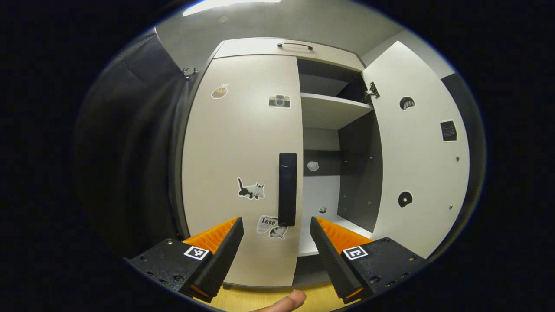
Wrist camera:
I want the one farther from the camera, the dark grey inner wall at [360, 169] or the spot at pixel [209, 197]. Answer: dark grey inner wall at [360, 169]
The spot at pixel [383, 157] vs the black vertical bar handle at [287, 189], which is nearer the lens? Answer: black vertical bar handle at [287, 189]
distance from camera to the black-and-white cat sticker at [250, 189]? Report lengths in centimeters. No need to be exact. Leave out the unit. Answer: 25
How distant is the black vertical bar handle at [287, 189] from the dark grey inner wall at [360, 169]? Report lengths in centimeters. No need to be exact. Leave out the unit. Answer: 33
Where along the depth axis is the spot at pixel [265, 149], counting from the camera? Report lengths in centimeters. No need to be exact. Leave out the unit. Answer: 26
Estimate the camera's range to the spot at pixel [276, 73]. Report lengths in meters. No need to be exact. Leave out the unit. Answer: 0.28
